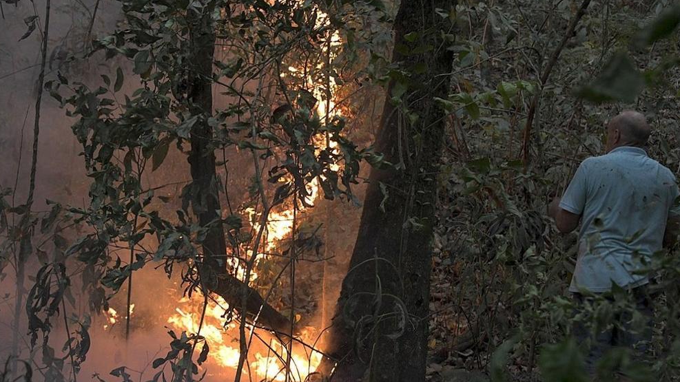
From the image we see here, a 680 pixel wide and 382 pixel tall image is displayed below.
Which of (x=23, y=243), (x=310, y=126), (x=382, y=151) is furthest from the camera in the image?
(x=382, y=151)

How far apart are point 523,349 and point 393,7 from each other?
7.68 ft

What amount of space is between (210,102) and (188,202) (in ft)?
2.58

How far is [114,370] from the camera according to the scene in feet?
10.2

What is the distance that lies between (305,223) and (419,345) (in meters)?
1.04

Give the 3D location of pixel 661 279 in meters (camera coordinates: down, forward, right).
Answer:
(0.38, 3.33, 1.39)

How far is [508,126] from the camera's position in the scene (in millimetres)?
3408

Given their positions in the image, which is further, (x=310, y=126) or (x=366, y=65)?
(x=366, y=65)

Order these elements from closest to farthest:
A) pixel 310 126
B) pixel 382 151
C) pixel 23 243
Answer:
pixel 310 126
pixel 23 243
pixel 382 151

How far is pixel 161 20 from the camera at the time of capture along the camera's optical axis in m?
3.08

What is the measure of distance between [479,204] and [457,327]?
117 centimetres

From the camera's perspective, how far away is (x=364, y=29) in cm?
415

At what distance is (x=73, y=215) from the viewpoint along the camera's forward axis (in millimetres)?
3555

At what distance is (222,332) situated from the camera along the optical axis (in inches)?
168

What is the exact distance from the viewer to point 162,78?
3101 mm

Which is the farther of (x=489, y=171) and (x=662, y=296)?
(x=662, y=296)

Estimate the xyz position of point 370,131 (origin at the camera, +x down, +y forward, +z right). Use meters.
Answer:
(-0.38, 4.76, 0.19)

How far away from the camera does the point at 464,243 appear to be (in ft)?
11.6

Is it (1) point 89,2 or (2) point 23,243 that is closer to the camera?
(2) point 23,243

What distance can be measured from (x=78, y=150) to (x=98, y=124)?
1025mm

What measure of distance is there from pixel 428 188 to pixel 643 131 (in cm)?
100

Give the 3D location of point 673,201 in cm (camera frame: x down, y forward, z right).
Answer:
(5, 345, 149)

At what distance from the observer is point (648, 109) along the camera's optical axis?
164 inches
